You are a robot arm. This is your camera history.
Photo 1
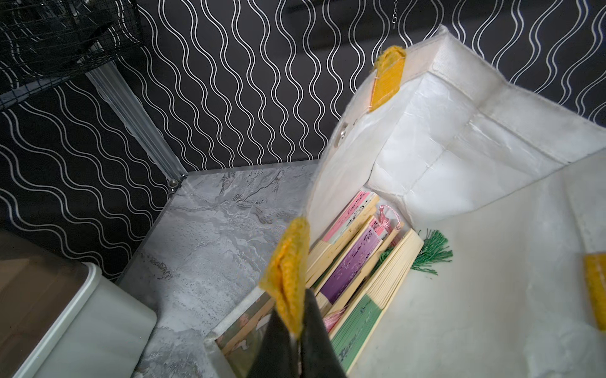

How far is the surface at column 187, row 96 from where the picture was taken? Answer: 459mm
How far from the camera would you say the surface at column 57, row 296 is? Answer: 203mm
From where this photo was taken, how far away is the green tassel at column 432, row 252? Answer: 293mm
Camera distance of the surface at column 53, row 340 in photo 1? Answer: 191mm
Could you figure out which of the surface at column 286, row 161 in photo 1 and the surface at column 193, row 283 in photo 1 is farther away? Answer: The surface at column 286, row 161 in photo 1
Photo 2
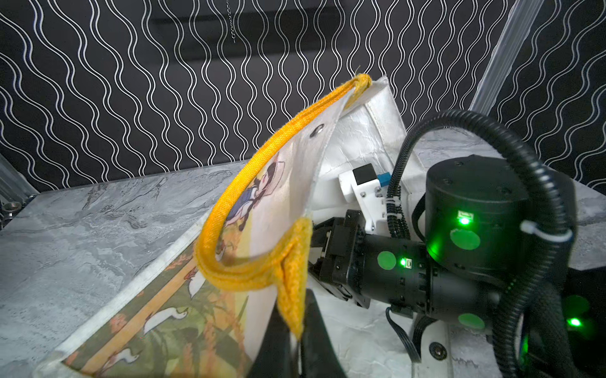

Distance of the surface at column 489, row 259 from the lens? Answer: 128mm
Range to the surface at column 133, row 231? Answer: 367mm
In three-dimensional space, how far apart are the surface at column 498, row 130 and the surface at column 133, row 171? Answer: 639mm
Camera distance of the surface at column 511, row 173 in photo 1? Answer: 207mm
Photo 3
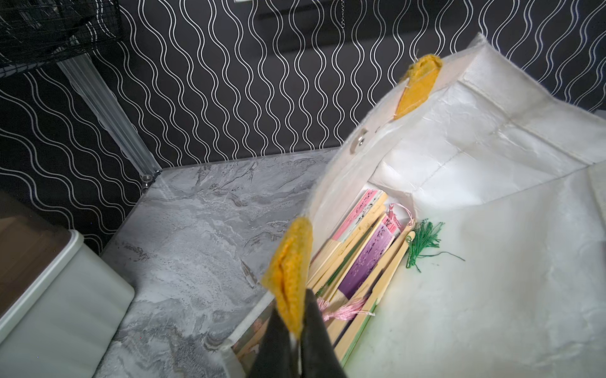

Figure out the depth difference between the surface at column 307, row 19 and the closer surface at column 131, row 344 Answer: 133mm
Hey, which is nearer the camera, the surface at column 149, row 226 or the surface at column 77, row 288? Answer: The surface at column 77, row 288
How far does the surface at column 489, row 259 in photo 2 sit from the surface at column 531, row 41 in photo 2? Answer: 655mm
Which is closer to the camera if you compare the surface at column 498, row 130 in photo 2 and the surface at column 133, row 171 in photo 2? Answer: The surface at column 498, row 130 in photo 2
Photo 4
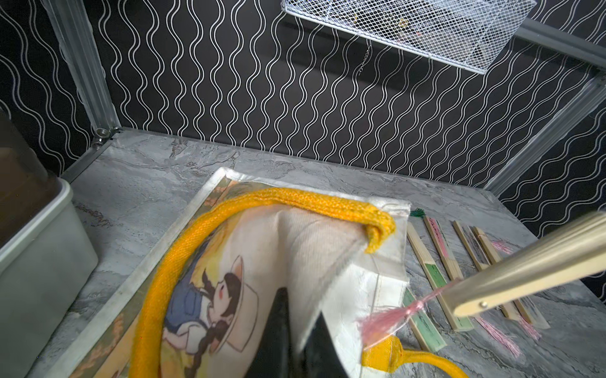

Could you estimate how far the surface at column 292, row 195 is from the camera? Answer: 114mm
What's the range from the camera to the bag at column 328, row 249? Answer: 90mm
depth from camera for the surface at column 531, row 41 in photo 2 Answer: 489mm
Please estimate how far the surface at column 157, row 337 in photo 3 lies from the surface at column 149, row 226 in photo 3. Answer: 211mm
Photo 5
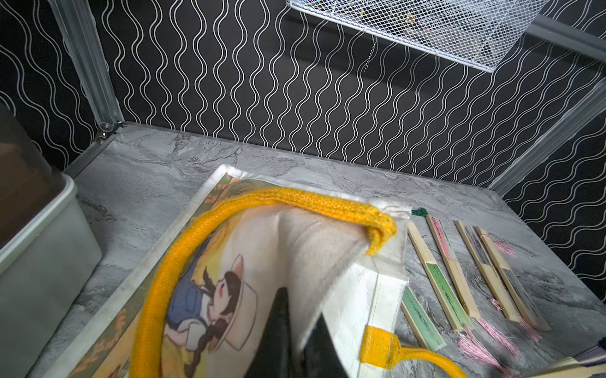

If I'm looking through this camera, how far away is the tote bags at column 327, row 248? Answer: 90mm
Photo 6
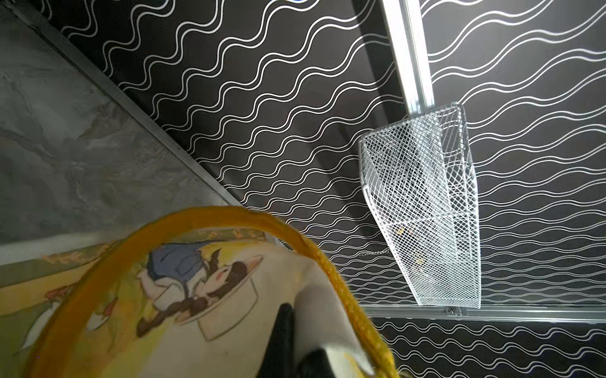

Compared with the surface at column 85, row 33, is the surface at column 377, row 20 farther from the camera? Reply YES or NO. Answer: NO
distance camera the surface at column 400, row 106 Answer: 297mm
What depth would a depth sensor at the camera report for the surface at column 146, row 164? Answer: 325mm
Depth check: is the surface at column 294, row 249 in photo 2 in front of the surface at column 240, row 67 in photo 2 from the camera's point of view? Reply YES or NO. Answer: YES
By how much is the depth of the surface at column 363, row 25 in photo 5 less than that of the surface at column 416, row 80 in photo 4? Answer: 199mm
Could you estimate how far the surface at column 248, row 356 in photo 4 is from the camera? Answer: 93mm
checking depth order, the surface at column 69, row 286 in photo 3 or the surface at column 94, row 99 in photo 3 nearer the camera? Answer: The surface at column 69, row 286 in photo 3
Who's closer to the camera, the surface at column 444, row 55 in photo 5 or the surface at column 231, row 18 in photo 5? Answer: The surface at column 444, row 55 in photo 5
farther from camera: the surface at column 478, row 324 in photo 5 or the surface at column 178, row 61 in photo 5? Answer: The surface at column 178, row 61 in photo 5
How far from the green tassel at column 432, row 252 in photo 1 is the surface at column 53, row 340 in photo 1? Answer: 423mm
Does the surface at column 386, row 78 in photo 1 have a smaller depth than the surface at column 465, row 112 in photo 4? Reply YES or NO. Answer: YES
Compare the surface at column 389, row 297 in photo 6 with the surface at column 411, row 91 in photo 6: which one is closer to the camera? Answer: The surface at column 411, row 91 in photo 6
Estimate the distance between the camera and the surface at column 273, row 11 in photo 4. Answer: 422mm
